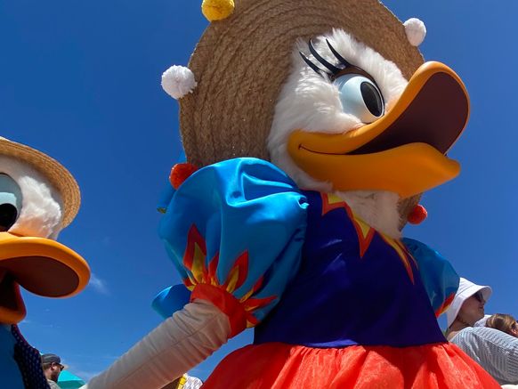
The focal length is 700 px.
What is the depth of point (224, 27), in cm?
144.3
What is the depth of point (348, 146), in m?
1.331
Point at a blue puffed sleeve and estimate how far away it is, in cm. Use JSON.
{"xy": [236, 237], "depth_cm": 116.1}
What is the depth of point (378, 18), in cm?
162.6
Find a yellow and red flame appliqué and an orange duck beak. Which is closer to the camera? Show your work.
Yellow and red flame appliqué: at (211, 274), depth ≈ 120.0 cm
Orange duck beak: at (394, 141), depth ≈ 134.3 cm
Depths: 120.0 < 134.3
Closer: yellow and red flame appliqué
